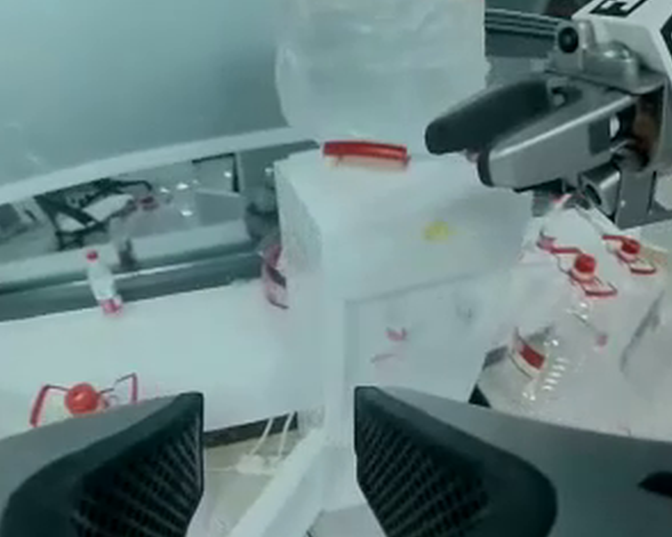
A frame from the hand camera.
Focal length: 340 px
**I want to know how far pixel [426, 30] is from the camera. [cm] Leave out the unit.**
33.2

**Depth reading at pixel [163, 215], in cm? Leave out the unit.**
103.6

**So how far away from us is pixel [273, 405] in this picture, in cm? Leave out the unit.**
97.0

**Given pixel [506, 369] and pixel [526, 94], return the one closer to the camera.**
pixel [526, 94]

